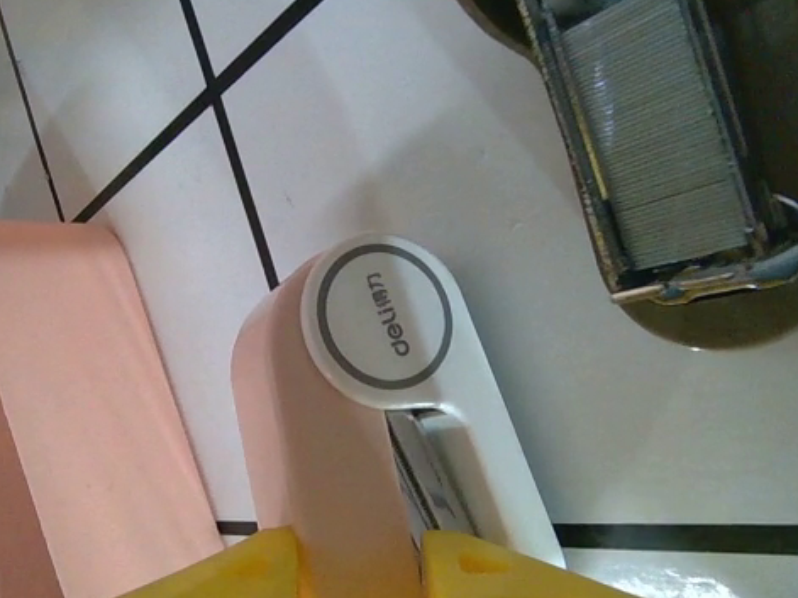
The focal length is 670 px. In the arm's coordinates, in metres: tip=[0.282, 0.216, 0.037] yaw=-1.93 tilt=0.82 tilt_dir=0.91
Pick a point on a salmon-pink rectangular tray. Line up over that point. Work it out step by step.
Salmon-pink rectangular tray: at (31, 415)
Going straight down, the gripper lands at: (366, 567)
Error right in the picture ≈ -0.099 m
Error up in the picture ≈ -0.001 m
Picture right, in the arm's axes = (cos(yaw), sin(yaw)) = (cos(-1.93), sin(-1.93)) = (-0.352, -0.936)
Picture up, in the arm's axes = (-sin(yaw), cos(yaw)) = (0.936, -0.352)
Move = error right × picture right + error up × picture up = -0.099 × (-0.352, -0.936) + (-0.001) × (0.936, -0.352) = (0.034, 0.093) m
Target = tip + move = (0.282, 0.216) + (0.034, 0.093) = (0.316, 0.309) m
Length of the move = √(0.034² + 0.093²) = 0.099 m
Lined up before moving (within 0.02 m)? 0.099 ≥ 0.02, so no
